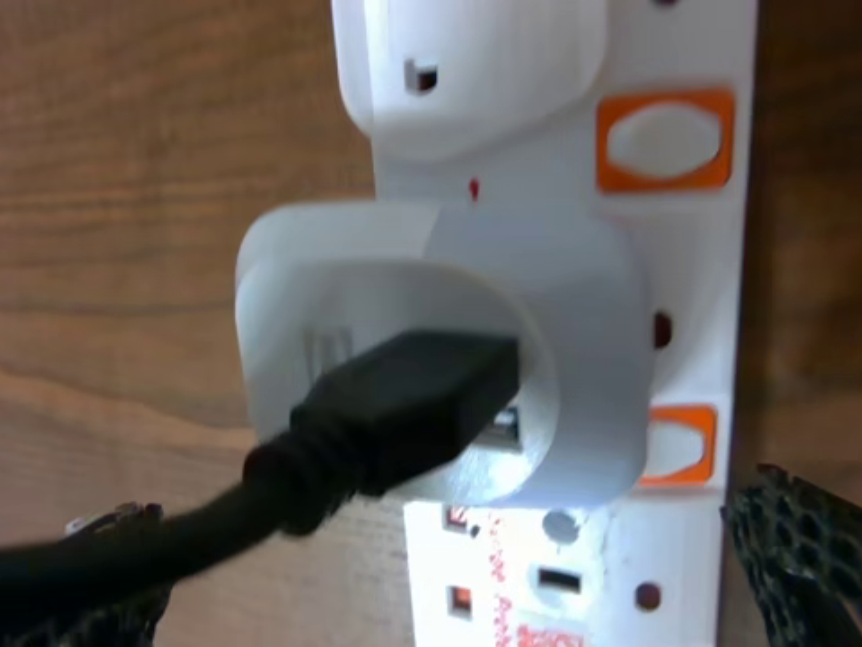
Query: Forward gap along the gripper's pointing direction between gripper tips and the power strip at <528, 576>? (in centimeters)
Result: 1.8 cm
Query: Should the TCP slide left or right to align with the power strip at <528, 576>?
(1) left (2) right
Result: 2
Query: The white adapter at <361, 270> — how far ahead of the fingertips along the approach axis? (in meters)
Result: 0.005 m
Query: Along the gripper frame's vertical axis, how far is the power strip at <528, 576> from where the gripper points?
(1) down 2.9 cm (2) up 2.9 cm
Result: 1
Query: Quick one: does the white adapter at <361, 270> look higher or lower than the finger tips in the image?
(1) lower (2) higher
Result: 2
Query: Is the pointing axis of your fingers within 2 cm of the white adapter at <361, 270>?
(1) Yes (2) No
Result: 2
